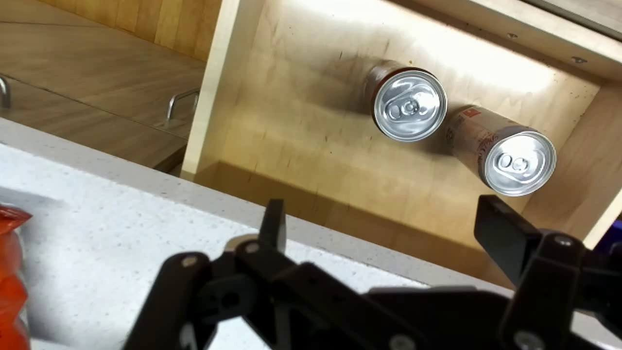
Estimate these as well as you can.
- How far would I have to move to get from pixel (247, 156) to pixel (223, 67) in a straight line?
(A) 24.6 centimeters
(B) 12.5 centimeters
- (B)
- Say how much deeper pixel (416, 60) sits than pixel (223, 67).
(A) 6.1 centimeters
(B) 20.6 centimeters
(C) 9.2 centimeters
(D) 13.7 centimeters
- (A)
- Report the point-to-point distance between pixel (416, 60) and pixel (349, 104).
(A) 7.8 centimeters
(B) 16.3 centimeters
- (A)
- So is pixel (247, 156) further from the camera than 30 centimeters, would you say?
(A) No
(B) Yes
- (B)
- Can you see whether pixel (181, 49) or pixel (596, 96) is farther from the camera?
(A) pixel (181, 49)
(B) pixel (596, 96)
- (A)
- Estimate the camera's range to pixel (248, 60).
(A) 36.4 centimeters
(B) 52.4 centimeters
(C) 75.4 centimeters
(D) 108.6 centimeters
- (A)
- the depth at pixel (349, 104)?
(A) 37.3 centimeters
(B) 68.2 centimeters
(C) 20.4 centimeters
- (A)
